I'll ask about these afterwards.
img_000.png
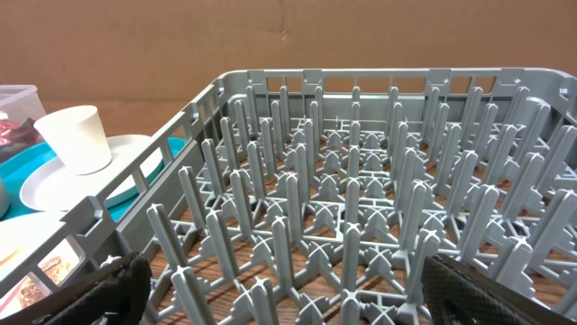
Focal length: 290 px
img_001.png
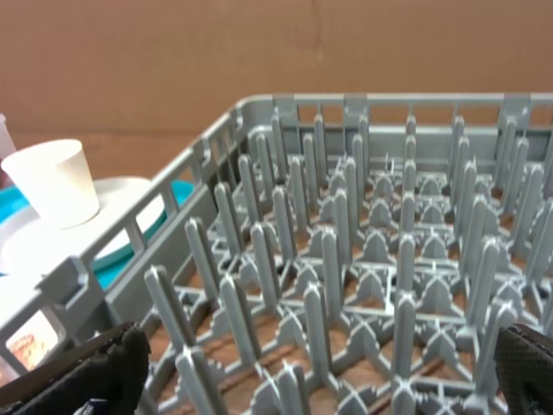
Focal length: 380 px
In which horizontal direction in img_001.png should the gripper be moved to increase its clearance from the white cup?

Right.

